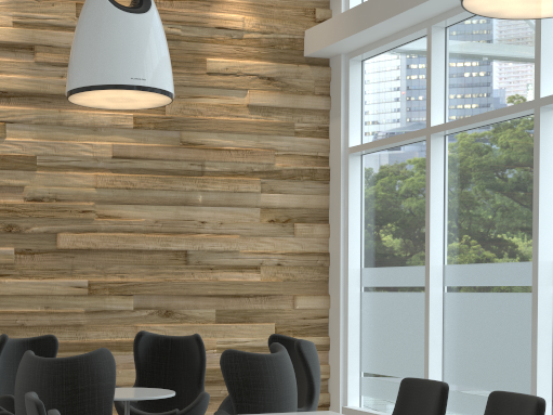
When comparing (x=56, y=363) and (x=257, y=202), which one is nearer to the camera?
(x=56, y=363)

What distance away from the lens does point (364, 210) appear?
37.4 feet

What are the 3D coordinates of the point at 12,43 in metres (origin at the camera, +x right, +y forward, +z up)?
(-2.84, 10.42, 1.75)

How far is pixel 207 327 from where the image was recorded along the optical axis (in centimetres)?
1094

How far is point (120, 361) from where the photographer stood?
10.5 m

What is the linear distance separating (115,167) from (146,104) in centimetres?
278

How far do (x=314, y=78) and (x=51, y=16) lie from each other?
10.2 ft

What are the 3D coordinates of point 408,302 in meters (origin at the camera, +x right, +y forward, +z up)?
(1.43, 10.51, -1.04)

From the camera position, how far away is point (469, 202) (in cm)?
971

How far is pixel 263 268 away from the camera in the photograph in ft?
37.0

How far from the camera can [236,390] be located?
21.6 ft

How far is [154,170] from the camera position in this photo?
429 inches

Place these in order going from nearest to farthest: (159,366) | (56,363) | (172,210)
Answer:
1. (56,363)
2. (159,366)
3. (172,210)

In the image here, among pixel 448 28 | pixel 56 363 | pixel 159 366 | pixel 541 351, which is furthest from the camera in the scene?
pixel 448 28

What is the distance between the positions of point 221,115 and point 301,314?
98.7 inches

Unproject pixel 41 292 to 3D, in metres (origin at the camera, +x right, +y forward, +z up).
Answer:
(-2.56, 10.30, -0.91)

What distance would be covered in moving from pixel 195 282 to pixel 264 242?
979mm

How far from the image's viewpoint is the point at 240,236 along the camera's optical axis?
1121 centimetres

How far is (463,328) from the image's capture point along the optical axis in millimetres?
9653

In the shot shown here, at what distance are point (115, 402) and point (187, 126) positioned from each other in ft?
12.0

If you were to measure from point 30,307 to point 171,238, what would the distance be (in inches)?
69.1

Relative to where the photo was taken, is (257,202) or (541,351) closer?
(541,351)

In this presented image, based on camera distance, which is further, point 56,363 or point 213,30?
point 213,30
